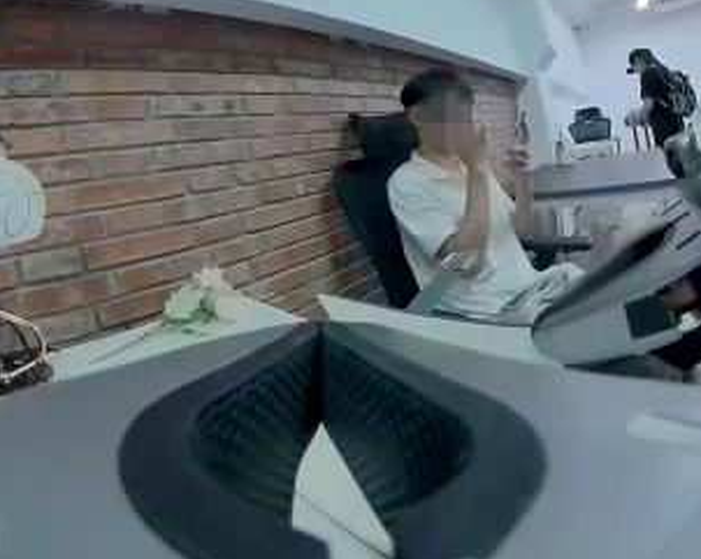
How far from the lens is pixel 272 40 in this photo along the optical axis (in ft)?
2.637

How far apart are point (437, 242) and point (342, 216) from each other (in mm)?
318

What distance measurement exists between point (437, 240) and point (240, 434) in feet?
2.851

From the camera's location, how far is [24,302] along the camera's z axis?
20.26 inches

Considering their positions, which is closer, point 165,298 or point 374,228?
point 165,298

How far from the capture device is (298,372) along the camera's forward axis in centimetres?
10.4

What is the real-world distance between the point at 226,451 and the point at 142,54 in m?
0.823

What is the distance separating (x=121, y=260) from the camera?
2.084ft

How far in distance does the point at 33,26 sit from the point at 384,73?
3.738ft

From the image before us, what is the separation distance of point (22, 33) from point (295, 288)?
87.5 centimetres

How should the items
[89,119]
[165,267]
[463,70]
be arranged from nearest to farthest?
[89,119]
[165,267]
[463,70]

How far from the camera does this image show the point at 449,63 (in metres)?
1.551

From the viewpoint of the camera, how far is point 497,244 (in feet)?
3.200

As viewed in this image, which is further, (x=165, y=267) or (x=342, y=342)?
(x=165, y=267)

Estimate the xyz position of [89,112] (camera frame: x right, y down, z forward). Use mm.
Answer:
(-518, -293, 528)

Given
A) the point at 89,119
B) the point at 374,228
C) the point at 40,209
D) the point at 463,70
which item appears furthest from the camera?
the point at 463,70

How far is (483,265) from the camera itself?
3.043 feet

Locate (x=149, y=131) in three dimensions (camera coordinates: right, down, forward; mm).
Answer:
(-429, -291, 626)

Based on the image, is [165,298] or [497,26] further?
[497,26]

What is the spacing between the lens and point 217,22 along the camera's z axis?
67.4 cm

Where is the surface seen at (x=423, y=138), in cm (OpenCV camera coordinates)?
(22.8, -41.3, 98.7)

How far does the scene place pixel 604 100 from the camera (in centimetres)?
432.6

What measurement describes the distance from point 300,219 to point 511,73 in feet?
6.682
